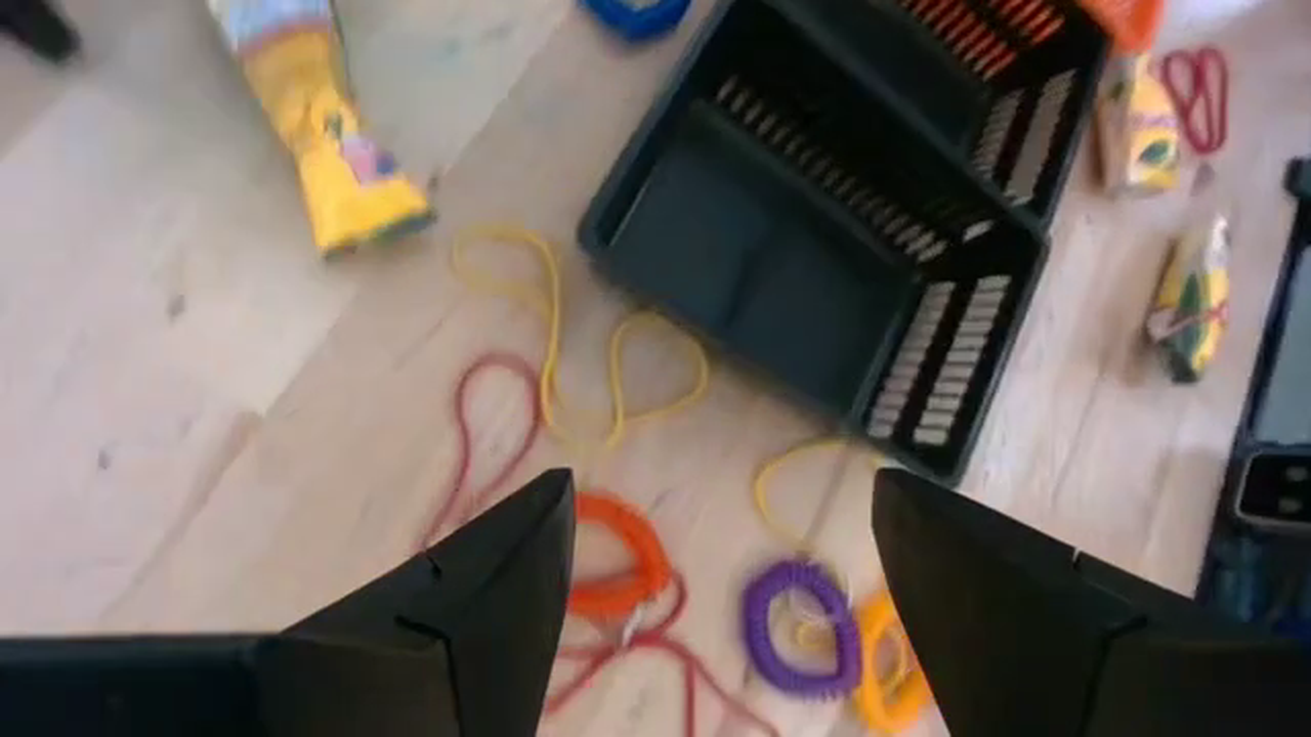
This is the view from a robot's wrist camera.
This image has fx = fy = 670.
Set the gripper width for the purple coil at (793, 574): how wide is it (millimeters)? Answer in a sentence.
The true width of the purple coil at (793, 574) is 43 millimeters.
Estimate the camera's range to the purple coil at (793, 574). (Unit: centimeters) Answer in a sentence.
The camera is separated from the purple coil at (793, 574) by 25.1 centimeters.
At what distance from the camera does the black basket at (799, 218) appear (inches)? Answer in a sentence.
In camera coordinates, the black basket at (799, 218) has a depth of 10.8 inches.
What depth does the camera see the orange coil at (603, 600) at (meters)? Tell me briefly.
The orange coil at (603, 600) sits 0.228 meters from the camera.
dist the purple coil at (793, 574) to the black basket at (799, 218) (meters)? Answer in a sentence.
The distance separating the purple coil at (793, 574) and the black basket at (799, 218) is roughly 0.142 meters.
